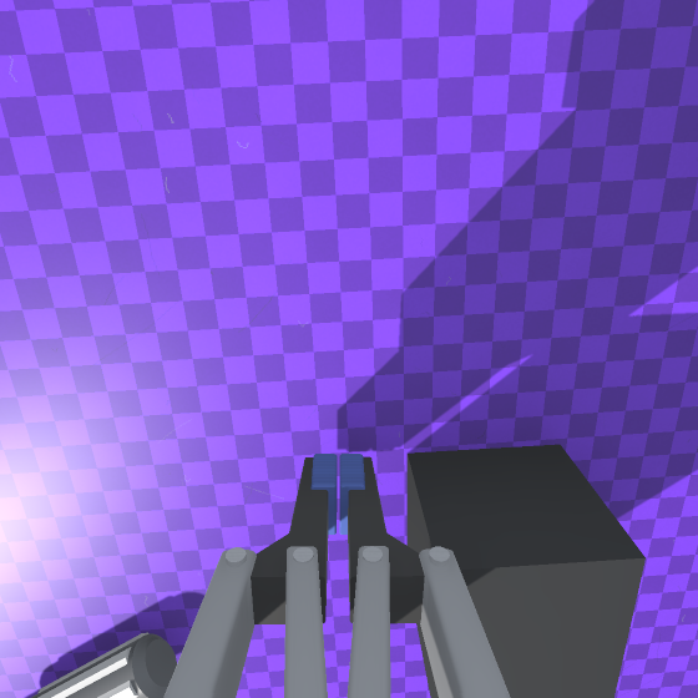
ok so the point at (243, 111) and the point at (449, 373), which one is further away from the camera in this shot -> point at (449, 373)
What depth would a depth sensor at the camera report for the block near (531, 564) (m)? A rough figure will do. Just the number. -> 0.13
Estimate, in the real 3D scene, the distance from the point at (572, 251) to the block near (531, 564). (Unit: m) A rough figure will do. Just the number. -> 0.08
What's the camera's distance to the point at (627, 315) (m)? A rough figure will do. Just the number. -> 0.16
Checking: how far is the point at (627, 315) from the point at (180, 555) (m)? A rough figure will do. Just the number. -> 0.17
